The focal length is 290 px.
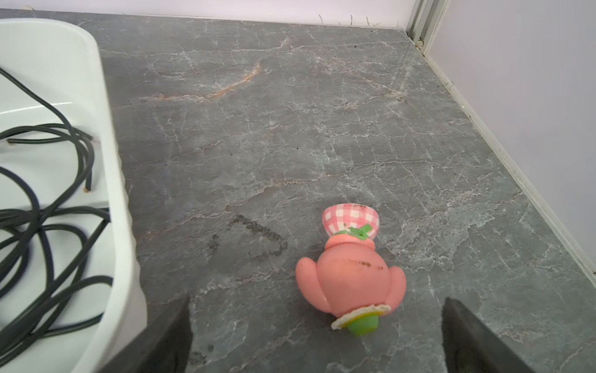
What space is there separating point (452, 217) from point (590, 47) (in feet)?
0.591

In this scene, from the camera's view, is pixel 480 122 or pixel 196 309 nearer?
pixel 196 309

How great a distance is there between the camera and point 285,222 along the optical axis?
20.3 centimetres

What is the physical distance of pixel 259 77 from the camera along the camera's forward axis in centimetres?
29.6

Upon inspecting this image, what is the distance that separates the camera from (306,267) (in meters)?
0.162

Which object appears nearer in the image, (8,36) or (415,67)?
(8,36)

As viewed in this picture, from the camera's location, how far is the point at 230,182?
0.711ft

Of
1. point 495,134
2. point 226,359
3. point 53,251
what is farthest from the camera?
point 495,134

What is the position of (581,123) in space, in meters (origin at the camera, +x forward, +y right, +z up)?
(0.226, 0.241, 0.050)

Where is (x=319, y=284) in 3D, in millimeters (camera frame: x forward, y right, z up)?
(157, 12, -47)

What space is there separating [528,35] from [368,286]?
0.296m

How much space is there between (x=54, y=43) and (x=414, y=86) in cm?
32.8

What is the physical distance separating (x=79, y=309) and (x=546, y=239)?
12.11 inches

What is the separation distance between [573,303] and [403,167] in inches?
5.42

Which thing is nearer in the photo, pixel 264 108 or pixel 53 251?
pixel 53 251

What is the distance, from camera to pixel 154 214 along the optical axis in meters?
0.198

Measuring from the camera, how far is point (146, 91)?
10.42 inches

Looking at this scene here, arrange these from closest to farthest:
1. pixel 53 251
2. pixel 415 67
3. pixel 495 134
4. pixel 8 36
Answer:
pixel 53 251
pixel 8 36
pixel 495 134
pixel 415 67

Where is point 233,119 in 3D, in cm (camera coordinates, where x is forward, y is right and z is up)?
(25.6, -5.6, 5.7)

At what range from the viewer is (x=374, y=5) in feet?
1.342

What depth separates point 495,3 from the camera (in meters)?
0.295

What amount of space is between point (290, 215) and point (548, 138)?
25.1 centimetres

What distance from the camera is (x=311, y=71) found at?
12.34 inches
